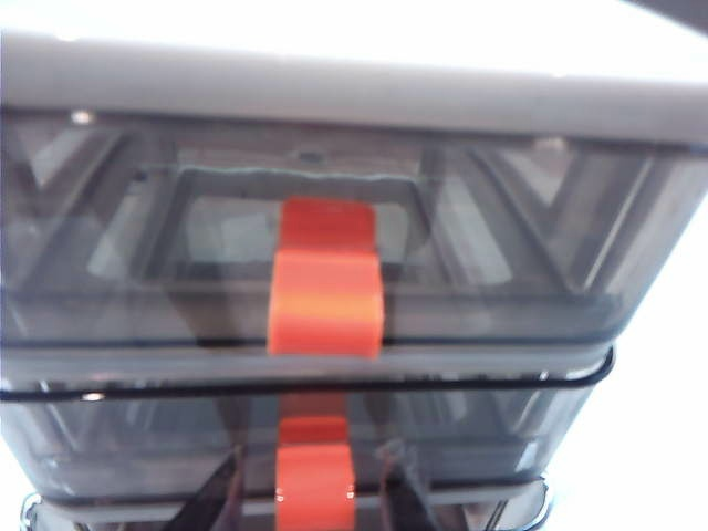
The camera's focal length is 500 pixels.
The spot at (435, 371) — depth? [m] 0.115 m
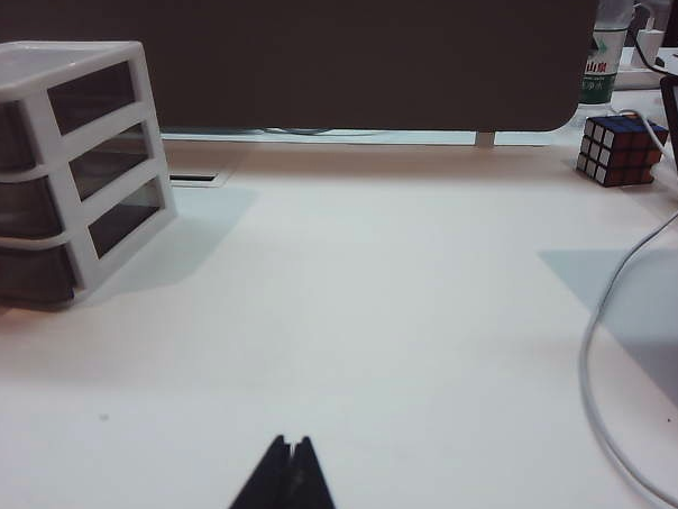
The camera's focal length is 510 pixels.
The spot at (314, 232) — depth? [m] 0.480 m
